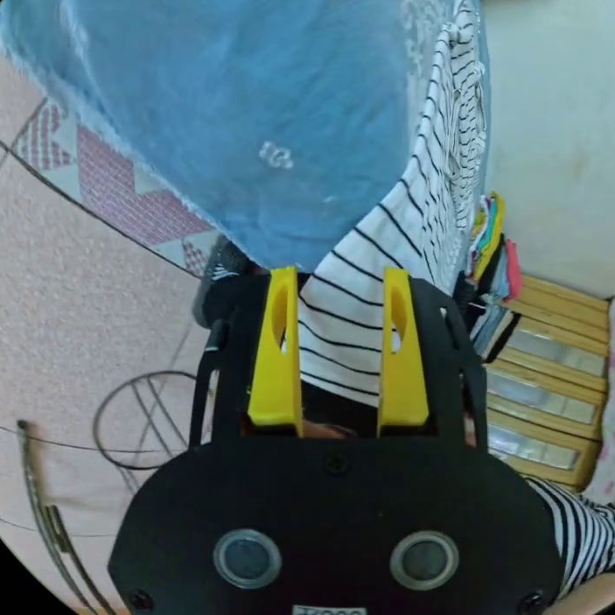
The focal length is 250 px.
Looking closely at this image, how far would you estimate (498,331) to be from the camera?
1250 millimetres

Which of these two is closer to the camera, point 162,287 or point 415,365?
point 415,365

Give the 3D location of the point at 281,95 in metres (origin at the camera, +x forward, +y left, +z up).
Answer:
(0.102, 0.018, 0.114)

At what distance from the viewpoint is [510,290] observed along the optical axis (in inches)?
55.10

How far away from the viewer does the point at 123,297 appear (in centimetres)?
64.0

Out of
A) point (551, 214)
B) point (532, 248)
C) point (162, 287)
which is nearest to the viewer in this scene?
point (162, 287)

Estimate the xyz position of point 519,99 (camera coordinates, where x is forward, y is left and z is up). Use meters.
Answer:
(0.575, -0.972, 0.952)

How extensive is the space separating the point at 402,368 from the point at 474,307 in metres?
1.660

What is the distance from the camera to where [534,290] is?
1634 millimetres

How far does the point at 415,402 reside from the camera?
0.214 ft

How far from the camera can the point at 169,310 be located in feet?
2.524

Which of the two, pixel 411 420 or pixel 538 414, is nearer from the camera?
pixel 411 420

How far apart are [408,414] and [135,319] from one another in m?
0.863

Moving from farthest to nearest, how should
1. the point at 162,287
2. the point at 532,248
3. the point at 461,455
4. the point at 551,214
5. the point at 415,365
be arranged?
the point at 532,248 → the point at 551,214 → the point at 162,287 → the point at 415,365 → the point at 461,455

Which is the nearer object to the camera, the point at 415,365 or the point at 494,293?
the point at 415,365

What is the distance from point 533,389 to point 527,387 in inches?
2.46

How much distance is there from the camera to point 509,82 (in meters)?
0.534

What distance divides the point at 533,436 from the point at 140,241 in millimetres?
2830

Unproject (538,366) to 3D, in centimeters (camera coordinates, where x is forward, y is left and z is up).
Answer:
(149.5, -195.6, -60.0)

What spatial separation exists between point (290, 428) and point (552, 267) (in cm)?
256.3

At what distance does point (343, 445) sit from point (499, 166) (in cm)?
172.2

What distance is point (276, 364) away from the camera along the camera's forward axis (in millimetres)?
80

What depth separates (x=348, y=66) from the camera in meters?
0.101
